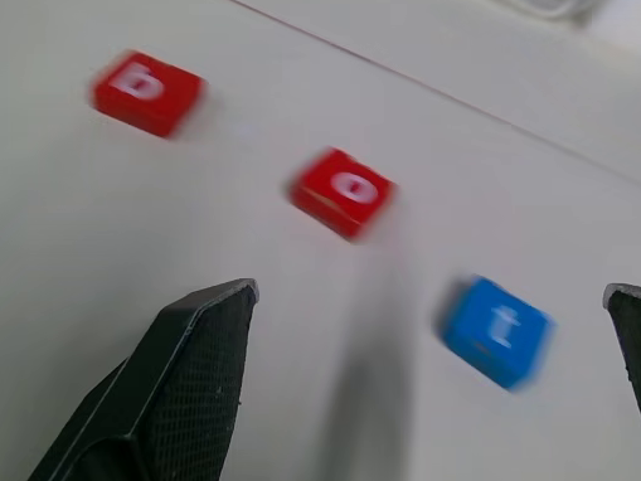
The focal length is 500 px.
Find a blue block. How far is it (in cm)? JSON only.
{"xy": [494, 329], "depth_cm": 16.2}
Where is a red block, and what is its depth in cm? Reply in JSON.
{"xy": [150, 95], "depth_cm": 18.1}
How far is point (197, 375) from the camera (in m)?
0.072
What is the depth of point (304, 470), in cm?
12.5
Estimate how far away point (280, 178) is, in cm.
19.5
